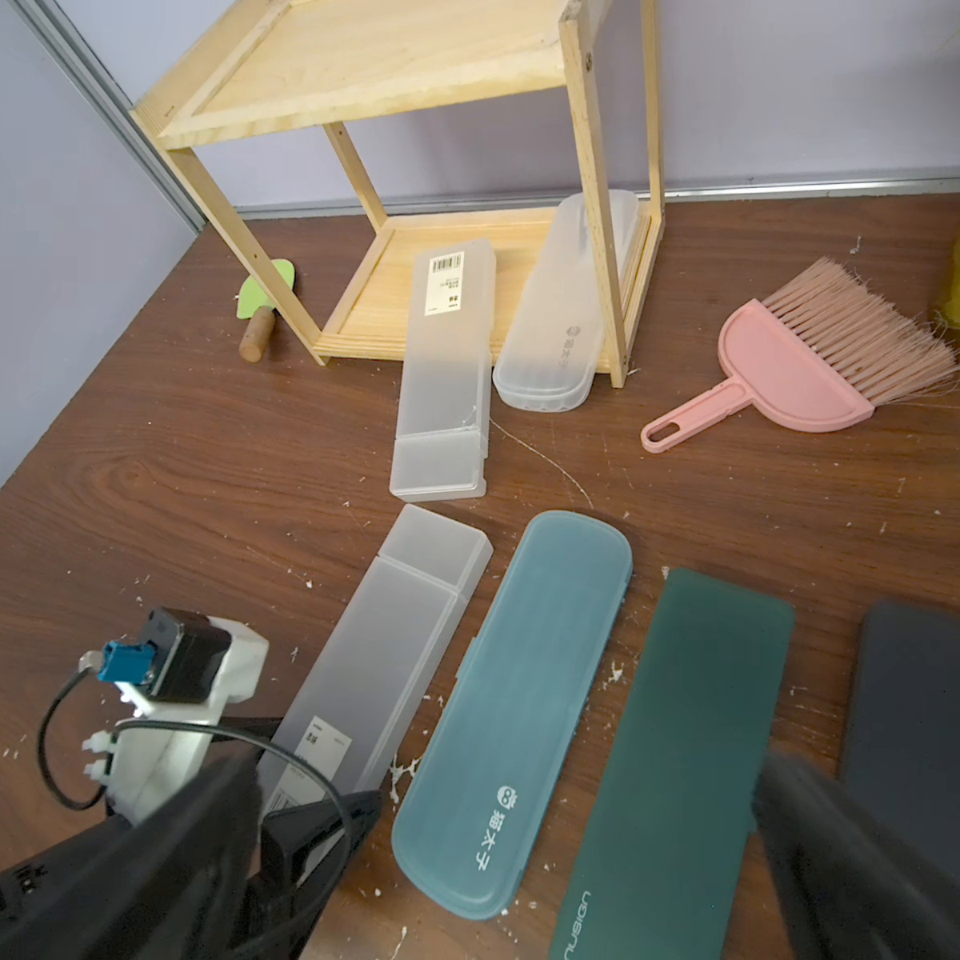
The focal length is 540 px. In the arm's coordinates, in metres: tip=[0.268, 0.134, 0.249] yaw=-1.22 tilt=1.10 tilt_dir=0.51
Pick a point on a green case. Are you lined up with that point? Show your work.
Green case: at (662, 854)
Going straight down, the gripper lands at: (618, 857)
Gap right in the image ~ 0.021 m
Gap up in the image ~ 0.001 m
Image right, in the arm's axes = (cos(yaw), sin(yaw)) = (cos(-1.22), sin(-1.22)) = (0.344, -0.939)
Image up, in the arm's axes = (-sin(yaw), cos(yaw)) = (0.939, 0.344)
Move = gap right * image right + gap up * image up = 0.021 * (0.344, -0.939) + 0.001 * (0.939, 0.344) = (0.008, -0.019) m
New position = tip + move = (0.268, 0.134) + (0.008, -0.019) = (0.276, 0.115) m
Length of the move = sqrt(0.008**2 + (-0.019)**2) = 0.021 m
Lined up (within 0.02 m)? 0.021 >= 0.02, so no
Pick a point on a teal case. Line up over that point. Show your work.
Teal case: at (474, 805)
Going straight down, the gripper lands at: (618, 857)
Gap right in the image ~ -0.076 m
Gap up in the image ~ 0.022 m
Image right, in the arm's axes = (cos(yaw), sin(yaw)) = (cos(-1.22), sin(-1.22)) = (0.344, -0.939)
Image up, in the arm's axes = (-sin(yaw), cos(yaw)) = (0.939, 0.344)
Move = gap right * image right + gap up * image up = -0.076 * (0.344, -0.939) + 0.022 * (0.939, 0.344) = (-0.005, 0.079) m
New position = tip + move = (0.268, 0.134) + (-0.005, 0.079) = (0.263, 0.213) m
Length of the move = sqrt((-0.005)**2 + 0.079**2) = 0.079 m
Lined up to begin with (within 0.02 m)? 0.079 >= 0.02, so no
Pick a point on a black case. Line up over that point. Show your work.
Black case: at (938, 765)
Going straight down, the gripper lands at: (618, 857)
Gap right in the image ~ 0.148 m
Gap up in the image ~ 0.032 m
Image right, in the arm's axes = (cos(yaw), sin(yaw)) = (cos(-1.22), sin(-1.22)) = (0.344, -0.939)
Image up, in the arm's axes = (-sin(yaw), cos(yaw)) = (0.939, 0.344)
Move = gap right * image right + gap up * image up = 0.148 * (0.344, -0.939) + 0.032 * (0.939, 0.344) = (0.081, -0.128) m
New position = tip + move = (0.268, 0.134) + (0.081, -0.128) = (0.349, 0.006) m
Length of the move = sqrt(0.081**2 + (-0.128)**2) = 0.151 m
Lined up to begin with (within 0.02 m)? 0.151 >= 0.02, so no
